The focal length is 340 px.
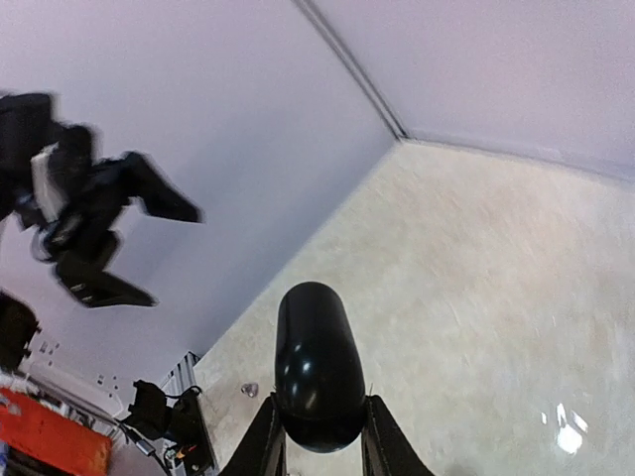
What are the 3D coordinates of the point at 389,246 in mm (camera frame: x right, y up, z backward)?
(116, -16, -552)

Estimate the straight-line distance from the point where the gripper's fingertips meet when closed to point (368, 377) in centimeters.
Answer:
35.4

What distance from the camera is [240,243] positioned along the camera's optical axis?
0.702 metres

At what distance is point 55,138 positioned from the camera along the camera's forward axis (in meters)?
0.157

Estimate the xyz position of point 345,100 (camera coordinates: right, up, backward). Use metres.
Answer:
(0.059, 0.301, -0.708)

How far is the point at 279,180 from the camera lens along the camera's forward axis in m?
0.699

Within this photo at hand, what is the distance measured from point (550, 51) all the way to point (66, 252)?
0.541 meters

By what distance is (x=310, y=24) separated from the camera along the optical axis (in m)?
0.615

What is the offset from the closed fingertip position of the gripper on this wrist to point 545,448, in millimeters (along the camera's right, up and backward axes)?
(213, -148, -133)

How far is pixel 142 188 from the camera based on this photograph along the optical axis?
26.5cm

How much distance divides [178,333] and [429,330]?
0.561 metres

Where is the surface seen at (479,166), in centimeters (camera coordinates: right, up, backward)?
(27.4, 12.1, -52.6)

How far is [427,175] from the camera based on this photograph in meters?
0.603

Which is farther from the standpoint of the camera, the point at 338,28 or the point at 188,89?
the point at 338,28

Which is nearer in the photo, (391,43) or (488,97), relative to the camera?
(488,97)

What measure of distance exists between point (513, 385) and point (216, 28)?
2.389ft

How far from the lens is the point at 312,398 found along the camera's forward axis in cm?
7.8

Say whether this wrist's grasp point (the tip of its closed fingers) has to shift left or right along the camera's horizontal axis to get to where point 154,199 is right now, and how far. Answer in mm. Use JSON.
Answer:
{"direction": "left", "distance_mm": 148}

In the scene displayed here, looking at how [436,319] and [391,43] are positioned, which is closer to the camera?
[436,319]

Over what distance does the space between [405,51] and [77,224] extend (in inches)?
22.24

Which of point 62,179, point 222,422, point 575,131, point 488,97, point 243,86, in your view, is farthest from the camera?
point 243,86

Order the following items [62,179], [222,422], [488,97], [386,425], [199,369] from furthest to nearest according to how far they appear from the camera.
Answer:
[199,369] → [222,422] → [488,97] → [62,179] → [386,425]

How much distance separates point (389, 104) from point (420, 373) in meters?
0.581

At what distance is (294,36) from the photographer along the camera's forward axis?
0.612 metres

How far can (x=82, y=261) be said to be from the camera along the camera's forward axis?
202mm

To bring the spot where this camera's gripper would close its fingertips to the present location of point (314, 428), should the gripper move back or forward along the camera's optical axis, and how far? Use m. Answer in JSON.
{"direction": "back", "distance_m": 0.017}

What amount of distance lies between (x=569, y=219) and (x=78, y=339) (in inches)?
36.67
